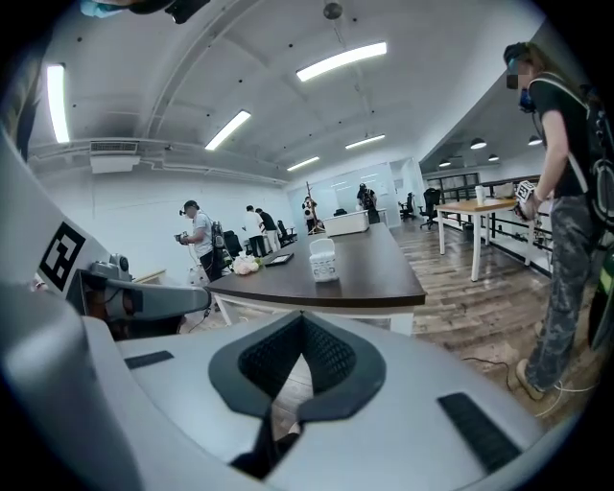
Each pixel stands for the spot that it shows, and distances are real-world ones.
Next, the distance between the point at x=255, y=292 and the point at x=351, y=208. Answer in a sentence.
The point at x=255, y=292 and the point at x=351, y=208 sit about 5.17 m from each other.
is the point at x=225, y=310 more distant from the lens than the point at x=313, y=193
No
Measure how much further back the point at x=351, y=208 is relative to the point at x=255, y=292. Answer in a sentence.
Relative to the point at x=255, y=292, the point at x=351, y=208 is further back by 4.64 m.
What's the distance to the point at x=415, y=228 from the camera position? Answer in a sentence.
The distance from the camera to the point at x=415, y=228 is 3.74 m.
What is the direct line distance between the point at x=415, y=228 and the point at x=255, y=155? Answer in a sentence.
The point at x=415, y=228 and the point at x=255, y=155 are 5.78 m apart.
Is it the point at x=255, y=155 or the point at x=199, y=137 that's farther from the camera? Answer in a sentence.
Between the point at x=255, y=155 and the point at x=199, y=137, the one lying at greater depth is the point at x=255, y=155.
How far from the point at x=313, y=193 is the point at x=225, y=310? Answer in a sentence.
As the crow flies, the point at x=225, y=310 to the point at x=313, y=193 is 5.61 m.
